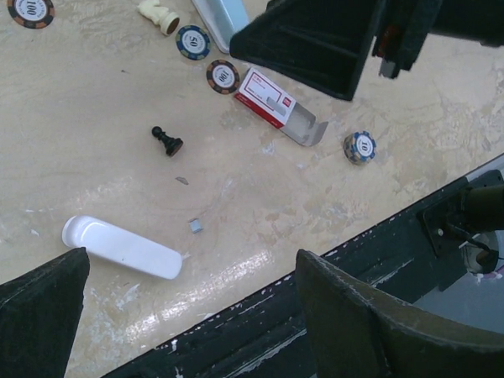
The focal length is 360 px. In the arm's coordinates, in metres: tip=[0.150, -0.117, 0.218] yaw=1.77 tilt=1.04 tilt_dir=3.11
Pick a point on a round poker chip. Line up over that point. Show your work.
Round poker chip: at (39, 17)
Spot straight below the gripper: (128, 255)
Offset right in the picture ≈ -0.086 m
Offset up in the picture ≈ 0.220 m
Picture right, in the arm's axes = (cos(yaw), sin(yaw)) = (cos(1.77), sin(1.77)) = (-0.198, 0.980)
Picture up, in the arm's axes = (-sin(yaw), cos(yaw)) = (-0.980, -0.198)
Move = offset right × picture right + offset up × picture up = -0.086 × (-0.198, 0.980) + 0.220 × (-0.980, -0.198) = (-0.199, -0.128) m
New position = tip + move = (0.150, -0.117) + (-0.199, -0.128) = (-0.049, -0.245) m
Length of the move = √((-0.199)² + (-0.128)²) = 0.237 m
Already lined up (within 0.02 m)? 0.237 ≥ 0.02, so no
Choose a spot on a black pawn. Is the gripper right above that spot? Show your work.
Black pawn: at (172, 143)
Spot straight below the gripper: (128, 255)
Offset right in the picture ≈ 0.045 m
Offset up in the picture ≈ 0.109 m
Picture right, in the arm's axes = (cos(yaw), sin(yaw)) = (cos(1.77), sin(1.77)) = (-0.198, 0.980)
Picture up, in the arm's axes = (-sin(yaw), cos(yaw)) = (-0.980, -0.198)
Move = offset right × picture right + offset up × picture up = 0.045 × (-0.198, 0.980) + 0.109 × (-0.980, -0.198) = (-0.116, 0.023) m
New position = tip + move = (0.150, -0.117) + (-0.116, 0.023) = (0.034, -0.094) m
Length of the move = √((-0.116)² + 0.023²) = 0.118 m
Lined up (within 0.02 m)? 0.118 ≥ 0.02, so no
